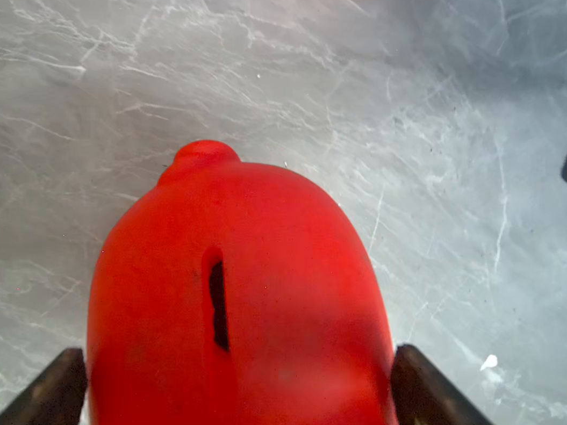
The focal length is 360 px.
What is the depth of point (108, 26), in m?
0.201
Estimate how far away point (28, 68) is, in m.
0.189
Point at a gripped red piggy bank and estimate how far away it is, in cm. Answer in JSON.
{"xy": [239, 344], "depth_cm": 8.3}
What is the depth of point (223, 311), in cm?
8.6
